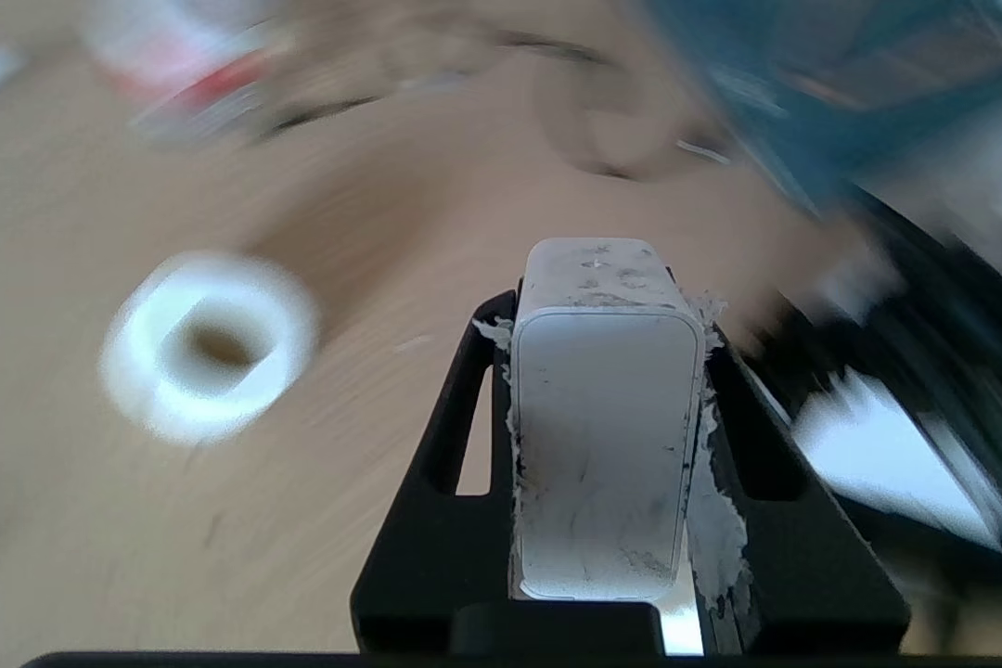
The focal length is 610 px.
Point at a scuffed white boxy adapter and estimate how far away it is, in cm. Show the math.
Pixel: (604, 446)
Endpoints: (511, 417), (698, 422)
Size in the image = √((698 - 511)² + (422 - 417)²) = 187 px
Physical size ≈ 3.3 cm
Depth = focal length · physical size / size in the image = 610 · 3.3 / 187 = 10.8 cm
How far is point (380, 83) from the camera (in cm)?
48.3
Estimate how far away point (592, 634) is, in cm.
6.3
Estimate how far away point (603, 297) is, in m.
0.10
